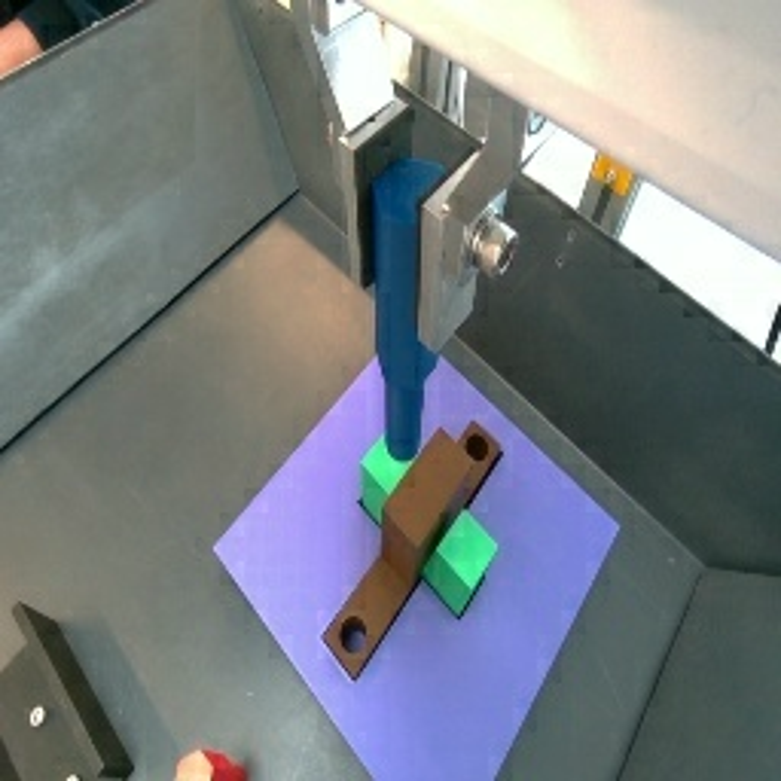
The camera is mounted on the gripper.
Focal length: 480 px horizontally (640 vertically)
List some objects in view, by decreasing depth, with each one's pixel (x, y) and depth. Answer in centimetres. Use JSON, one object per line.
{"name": "black metal bracket", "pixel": [53, 724], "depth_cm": 36.1}
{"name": "green block", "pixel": [379, 471], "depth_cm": 33.8}
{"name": "purple square plate", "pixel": [443, 697], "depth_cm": 33.0}
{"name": "green block", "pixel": [465, 553], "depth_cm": 31.6}
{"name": "brown bracket", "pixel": [446, 477], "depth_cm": 31.1}

